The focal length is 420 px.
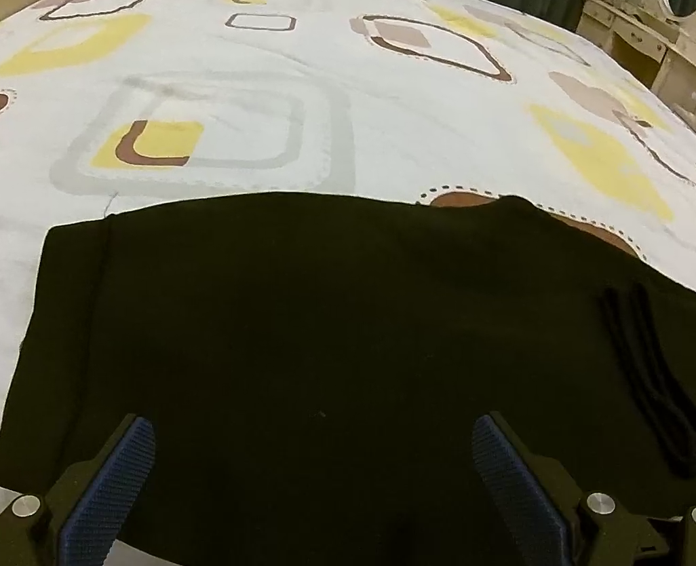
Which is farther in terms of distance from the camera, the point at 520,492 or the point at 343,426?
the point at 343,426

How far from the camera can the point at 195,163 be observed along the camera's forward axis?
28.3 centimetres

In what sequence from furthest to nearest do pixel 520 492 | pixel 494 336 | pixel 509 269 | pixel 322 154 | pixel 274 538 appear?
pixel 322 154
pixel 509 269
pixel 494 336
pixel 274 538
pixel 520 492

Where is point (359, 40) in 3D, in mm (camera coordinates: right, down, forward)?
(23, -354, 536)

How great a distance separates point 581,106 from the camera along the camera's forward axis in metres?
0.579

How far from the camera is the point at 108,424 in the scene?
5.45 inches

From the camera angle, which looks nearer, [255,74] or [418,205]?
[418,205]

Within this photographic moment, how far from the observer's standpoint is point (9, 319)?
172 mm

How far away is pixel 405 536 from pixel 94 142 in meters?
0.348

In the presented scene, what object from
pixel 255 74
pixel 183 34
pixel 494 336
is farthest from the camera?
pixel 183 34

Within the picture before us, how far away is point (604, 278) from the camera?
0.821 feet

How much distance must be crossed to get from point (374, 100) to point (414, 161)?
11.2cm

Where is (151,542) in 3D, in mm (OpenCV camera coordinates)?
(-68, 91, 113)

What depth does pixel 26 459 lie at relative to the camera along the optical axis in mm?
120

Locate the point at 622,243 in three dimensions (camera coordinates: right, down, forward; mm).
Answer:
(256, -39, 326)

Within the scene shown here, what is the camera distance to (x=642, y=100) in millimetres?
827

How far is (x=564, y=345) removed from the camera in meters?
0.205

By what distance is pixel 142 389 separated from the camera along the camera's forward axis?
15.0cm

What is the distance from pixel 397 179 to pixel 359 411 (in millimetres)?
199

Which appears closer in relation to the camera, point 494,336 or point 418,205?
point 494,336

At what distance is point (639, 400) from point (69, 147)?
0.447 m

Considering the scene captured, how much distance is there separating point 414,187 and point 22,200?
29.3 centimetres

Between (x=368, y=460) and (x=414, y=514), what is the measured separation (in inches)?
1.09
